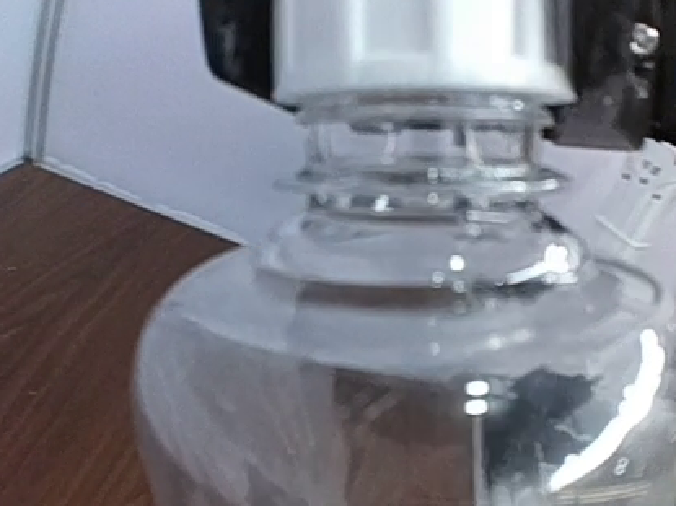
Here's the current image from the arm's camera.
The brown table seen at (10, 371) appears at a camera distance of 42.6 cm.
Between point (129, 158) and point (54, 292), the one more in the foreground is point (54, 292).
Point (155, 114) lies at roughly 73.2 cm from the camera.
